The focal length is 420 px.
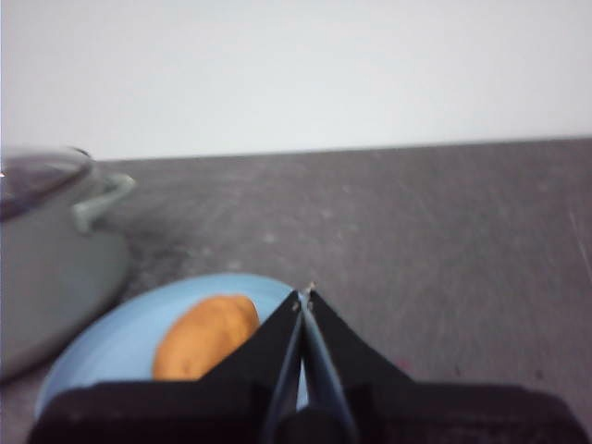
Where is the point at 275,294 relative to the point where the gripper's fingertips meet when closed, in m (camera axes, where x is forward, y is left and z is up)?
(0.240, 0.025, -0.041)

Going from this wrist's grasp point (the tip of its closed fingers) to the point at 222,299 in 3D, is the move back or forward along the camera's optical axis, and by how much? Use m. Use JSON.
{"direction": "forward", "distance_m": 0.176}

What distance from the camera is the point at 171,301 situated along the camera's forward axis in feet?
1.259

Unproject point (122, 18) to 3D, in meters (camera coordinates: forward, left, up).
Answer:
(0.747, 0.322, 0.362)

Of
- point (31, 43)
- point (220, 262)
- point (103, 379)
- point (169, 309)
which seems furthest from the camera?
point (31, 43)

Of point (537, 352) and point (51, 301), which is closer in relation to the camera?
point (537, 352)

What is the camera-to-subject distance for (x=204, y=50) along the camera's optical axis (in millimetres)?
748

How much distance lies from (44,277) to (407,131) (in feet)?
2.012

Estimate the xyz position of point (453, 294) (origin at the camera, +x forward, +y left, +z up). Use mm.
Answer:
(370, -133, -65)

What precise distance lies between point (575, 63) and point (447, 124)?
0.677ft

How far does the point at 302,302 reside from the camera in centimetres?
11.9

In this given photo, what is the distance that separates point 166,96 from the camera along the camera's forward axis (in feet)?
2.633

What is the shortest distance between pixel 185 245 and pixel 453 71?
1.679ft

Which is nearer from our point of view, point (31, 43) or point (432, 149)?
point (432, 149)

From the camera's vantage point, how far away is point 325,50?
71.1 cm

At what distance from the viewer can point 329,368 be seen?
0.280 ft

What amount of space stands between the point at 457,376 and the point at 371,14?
1.908 ft

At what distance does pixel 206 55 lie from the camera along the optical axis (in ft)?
2.467

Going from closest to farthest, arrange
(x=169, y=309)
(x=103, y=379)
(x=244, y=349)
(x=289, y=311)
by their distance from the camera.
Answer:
(x=244, y=349) → (x=289, y=311) → (x=103, y=379) → (x=169, y=309)

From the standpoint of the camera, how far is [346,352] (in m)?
0.091

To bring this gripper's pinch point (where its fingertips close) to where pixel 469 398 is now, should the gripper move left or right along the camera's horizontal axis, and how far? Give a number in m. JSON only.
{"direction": "right", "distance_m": 0.022}

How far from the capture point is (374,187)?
0.604 metres

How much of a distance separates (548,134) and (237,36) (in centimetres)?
55.8

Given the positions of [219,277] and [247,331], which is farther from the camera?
[219,277]

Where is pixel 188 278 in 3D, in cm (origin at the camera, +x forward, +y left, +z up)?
(44.4, 12.3, -6.2)

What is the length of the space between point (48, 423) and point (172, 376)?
0.226 metres

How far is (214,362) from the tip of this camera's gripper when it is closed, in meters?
0.159
